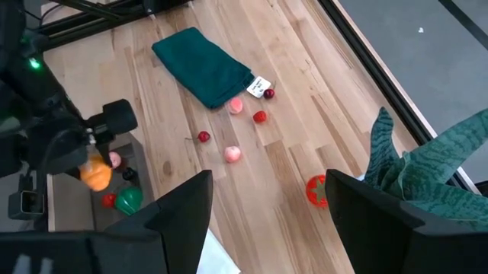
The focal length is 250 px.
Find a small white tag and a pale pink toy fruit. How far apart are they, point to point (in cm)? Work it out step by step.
Small white tag: at (260, 84), depth ≈ 54.9 cm
Pale pink toy fruit: at (232, 151), depth ≈ 47.1 cm
Gap in the image plane ≈ 15.5 cm
Depth gap = 54.9 − 47.1 = 7.8 cm
Distance = √(gap in the image plane² + depth gap²) = √(15.5² + 7.8²) = 17.4 cm
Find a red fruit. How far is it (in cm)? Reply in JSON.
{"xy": [260, 117], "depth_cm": 50.6}
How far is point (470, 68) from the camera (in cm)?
155.8
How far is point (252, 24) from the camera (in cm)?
63.0
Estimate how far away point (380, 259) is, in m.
0.068
